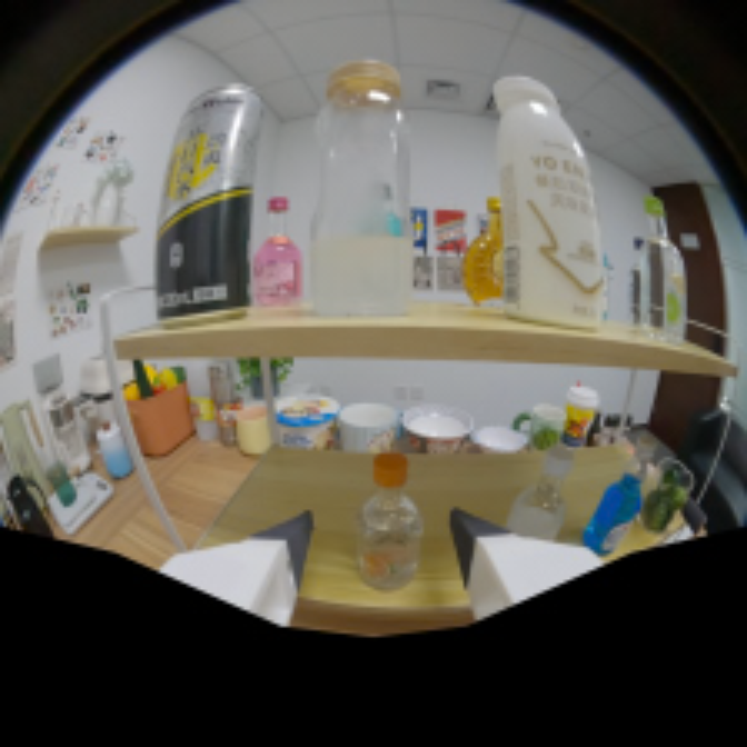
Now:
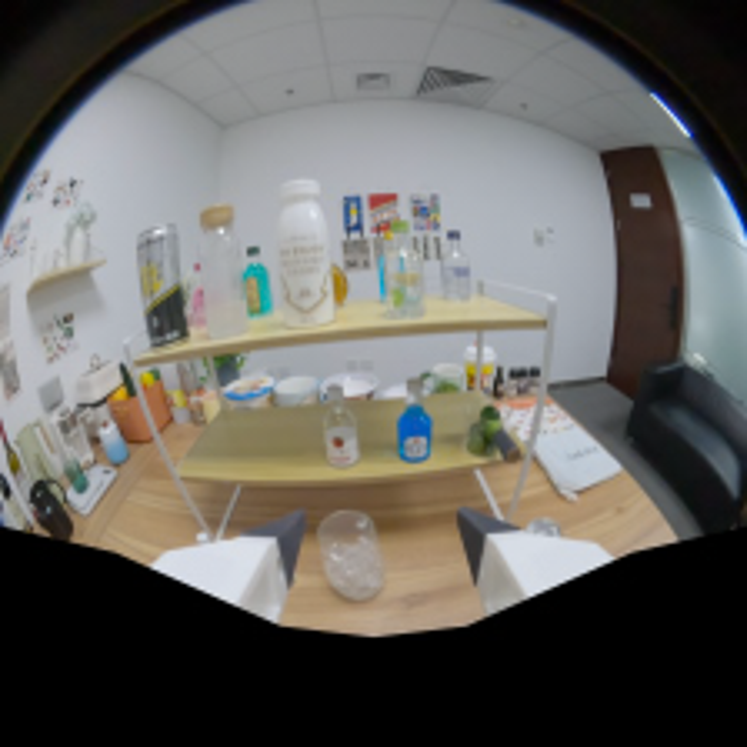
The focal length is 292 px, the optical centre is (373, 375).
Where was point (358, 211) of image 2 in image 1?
[423, 226]
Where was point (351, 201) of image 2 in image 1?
[417, 215]
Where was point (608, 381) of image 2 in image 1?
[650, 429]
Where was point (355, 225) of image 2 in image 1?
[419, 240]
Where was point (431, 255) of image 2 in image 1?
hidden
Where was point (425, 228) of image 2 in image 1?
hidden
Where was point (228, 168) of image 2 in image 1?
[285, 164]
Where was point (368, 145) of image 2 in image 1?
[436, 157]
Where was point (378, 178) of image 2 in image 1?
[446, 193]
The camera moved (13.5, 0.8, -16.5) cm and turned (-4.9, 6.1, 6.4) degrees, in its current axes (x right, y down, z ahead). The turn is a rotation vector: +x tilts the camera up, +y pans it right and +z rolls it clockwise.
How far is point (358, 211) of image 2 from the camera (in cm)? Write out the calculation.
Same point in image 1: (423, 226)
Lens distortion: too large to triangulate
Estimated depth ~ 180.4 cm
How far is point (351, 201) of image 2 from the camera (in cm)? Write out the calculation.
Same point in image 1: (417, 215)
Lens distortion: too large to triangulate
Estimated depth ~ 177.1 cm
